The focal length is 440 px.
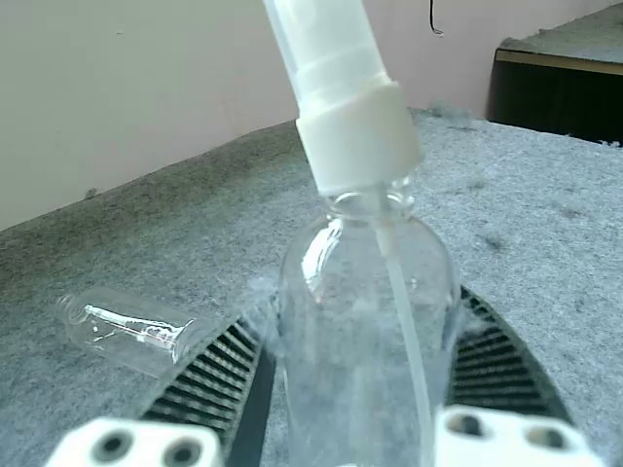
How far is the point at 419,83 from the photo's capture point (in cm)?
81.1

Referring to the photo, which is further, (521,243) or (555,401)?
(521,243)

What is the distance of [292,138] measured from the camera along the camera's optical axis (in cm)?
58.0

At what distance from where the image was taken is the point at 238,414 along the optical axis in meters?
0.08

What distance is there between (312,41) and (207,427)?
0.08 m

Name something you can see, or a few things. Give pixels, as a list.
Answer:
- clear bottle (366, 320)

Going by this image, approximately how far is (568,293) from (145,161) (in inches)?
16.97

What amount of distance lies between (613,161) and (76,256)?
22.06 inches

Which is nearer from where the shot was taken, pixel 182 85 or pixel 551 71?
pixel 182 85

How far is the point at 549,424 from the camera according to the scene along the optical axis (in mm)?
76

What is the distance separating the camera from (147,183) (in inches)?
19.02

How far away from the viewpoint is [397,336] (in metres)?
0.10

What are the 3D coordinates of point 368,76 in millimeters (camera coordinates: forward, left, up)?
(89, -12, 31)

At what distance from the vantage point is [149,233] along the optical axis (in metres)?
0.41

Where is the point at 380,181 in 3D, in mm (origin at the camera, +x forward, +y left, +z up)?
(89, -14, 10)

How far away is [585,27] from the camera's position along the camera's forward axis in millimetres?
1134

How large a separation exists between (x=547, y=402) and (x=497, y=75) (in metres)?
1.09

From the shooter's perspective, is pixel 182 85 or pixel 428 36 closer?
pixel 182 85
